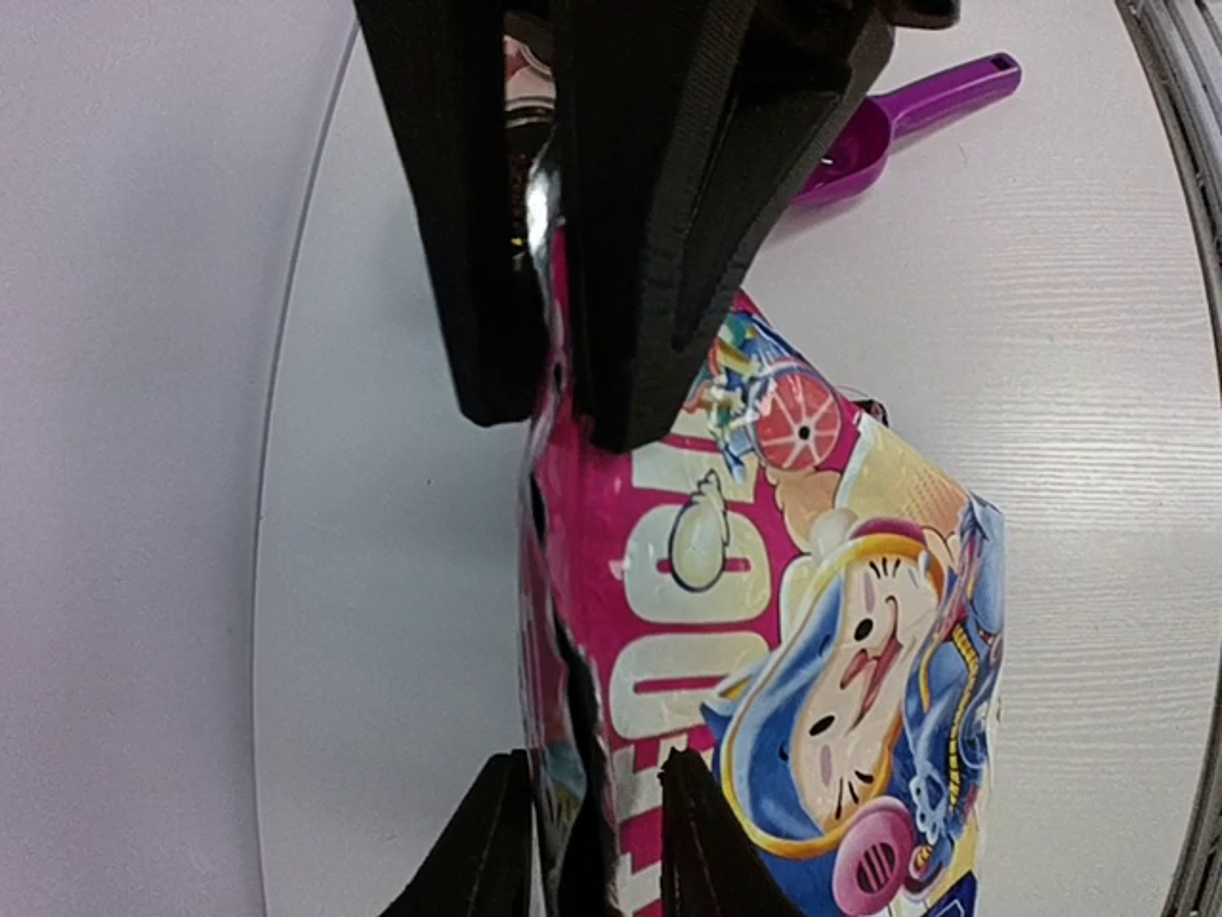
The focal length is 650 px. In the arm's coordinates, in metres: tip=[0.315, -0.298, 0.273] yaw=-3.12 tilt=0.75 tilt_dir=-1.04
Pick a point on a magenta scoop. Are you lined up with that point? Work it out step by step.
Magenta scoop: at (965, 86)
Where the gripper would land if lowered straight down: (591, 783)
Gap right in the picture: about 0.137 m
Gap up in the picture: about 0.303 m
Picture right, in the arm's axes = (cos(yaw), sin(yaw)) = (cos(-3.12), sin(-3.12)) = (-1.000, -0.022)
Picture up, in the arm's axes = (-sin(yaw), cos(yaw)) = (0.022, -1.000)
Move = gap right * picture right + gap up * picture up = 0.137 * (-1.000, -0.022) + 0.303 * (0.022, -1.000) = (-0.130, -0.306) m
Target = tip + move = (0.315, -0.298) + (-0.130, -0.306) = (0.185, -0.604) m
Length of the move = sqrt((-0.130)^2 + (-0.306)^2) = 0.332 m
Lined up (within 0.02 m)? 0.332 >= 0.02, so no
